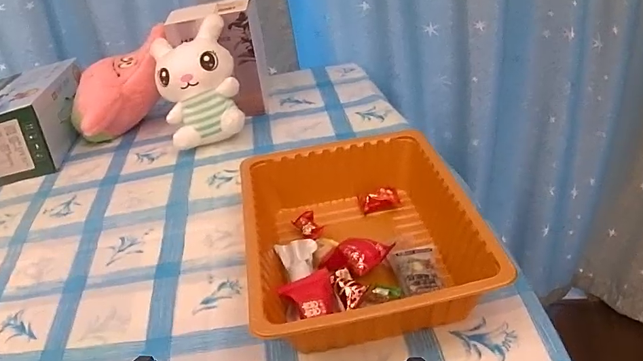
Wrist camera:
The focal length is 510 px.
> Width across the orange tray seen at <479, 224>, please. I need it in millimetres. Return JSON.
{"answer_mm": 217}
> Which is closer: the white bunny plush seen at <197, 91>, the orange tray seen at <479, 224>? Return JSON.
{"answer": "orange tray"}
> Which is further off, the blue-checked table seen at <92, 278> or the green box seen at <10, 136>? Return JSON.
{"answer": "green box"}
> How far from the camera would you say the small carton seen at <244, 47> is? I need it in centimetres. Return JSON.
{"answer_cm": 75.1}
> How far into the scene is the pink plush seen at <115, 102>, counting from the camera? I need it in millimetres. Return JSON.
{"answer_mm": 787}
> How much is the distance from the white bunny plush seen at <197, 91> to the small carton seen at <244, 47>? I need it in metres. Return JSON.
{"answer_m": 0.112}
